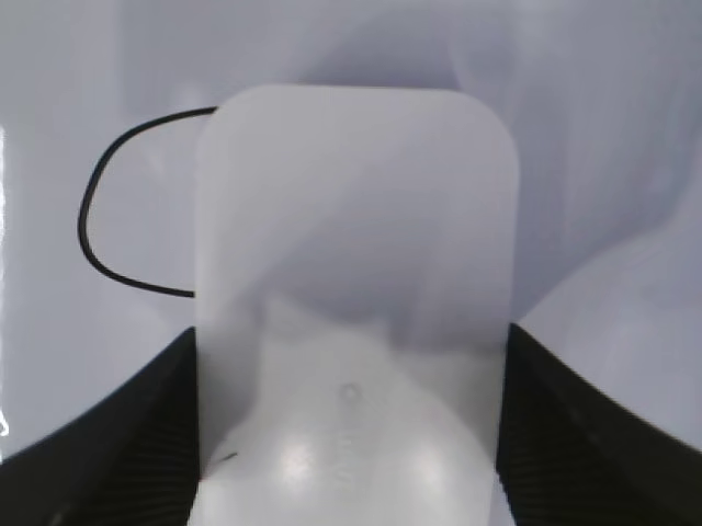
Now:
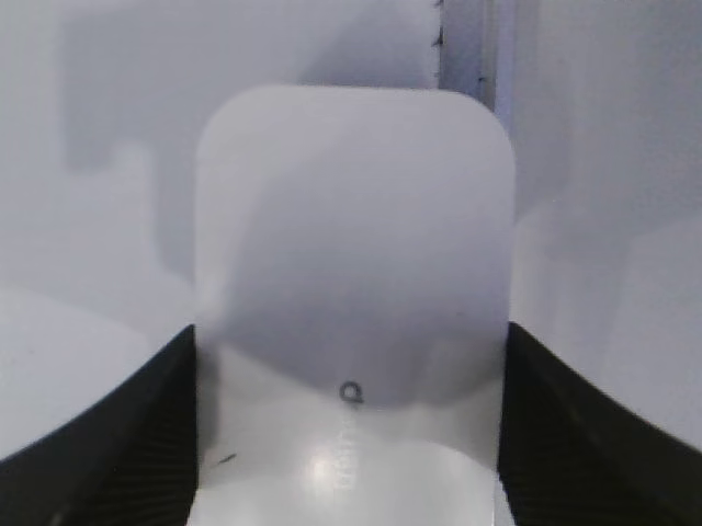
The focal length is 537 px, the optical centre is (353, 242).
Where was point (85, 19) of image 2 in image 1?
[551, 299]
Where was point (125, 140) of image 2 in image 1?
hidden
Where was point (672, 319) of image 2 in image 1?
out of view
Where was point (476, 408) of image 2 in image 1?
moved
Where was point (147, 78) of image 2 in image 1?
[588, 355]
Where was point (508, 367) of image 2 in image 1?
on the gripper
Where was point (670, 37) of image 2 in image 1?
out of view
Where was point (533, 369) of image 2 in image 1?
on the gripper
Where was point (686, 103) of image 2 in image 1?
out of view
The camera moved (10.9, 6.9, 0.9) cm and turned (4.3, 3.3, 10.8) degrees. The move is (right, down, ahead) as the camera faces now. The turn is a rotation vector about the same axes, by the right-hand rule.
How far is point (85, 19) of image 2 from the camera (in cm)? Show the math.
In image 1: (551, 299)
Lens distortion: small
Without the rotation = (551, 299) rotated by (-4.3, -3.3, -10.8) degrees = (529, 303)
Shift in x = 529 - 85 = 444 px
Pixels from centre = 529 - 353 = 176 px
Depth = (focal length * move right - pixels from centre * move ahead) / shift = (537 * 10.9 - 176 * 0.9) / 444 = (5853.3 - 158.4) / 444 = 5694.9 / 444 = 12.8 cm
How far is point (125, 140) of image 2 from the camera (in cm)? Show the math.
In image 1: hidden, so can't triangulate
Depth by eye ≈ 13.5 cm
